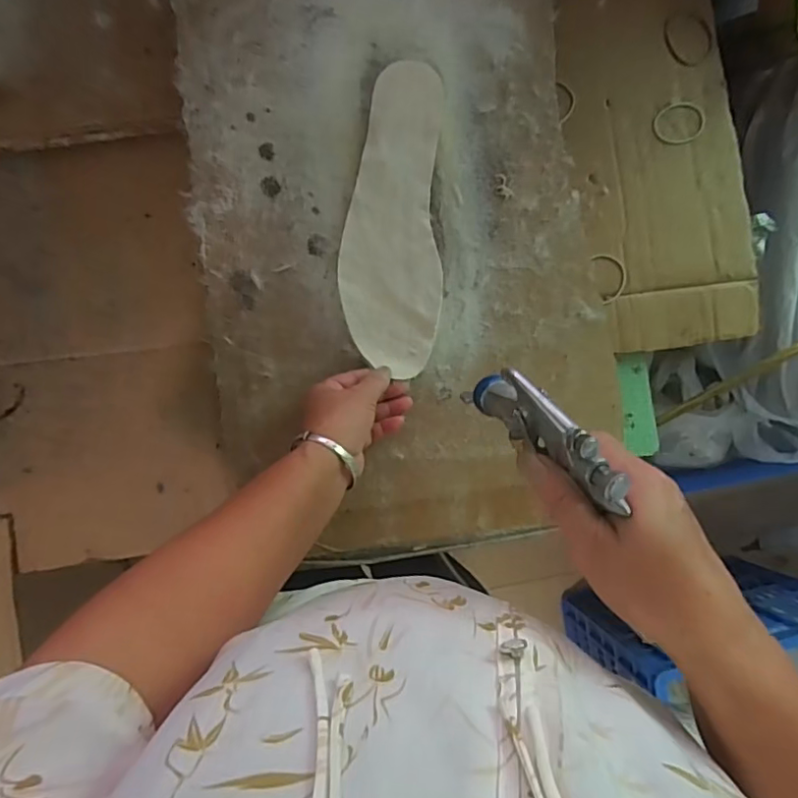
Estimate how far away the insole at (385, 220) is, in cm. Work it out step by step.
Opposite edges: (393, 61), (393, 379)
Actual span ≈ 29.2 cm
Span in the image = 379 - 61 = 318 px
Focal length ≈ 560 px
Distance = focal length × actual span / span in the image = 560 × 29.2 / 318 = 51.4 cm
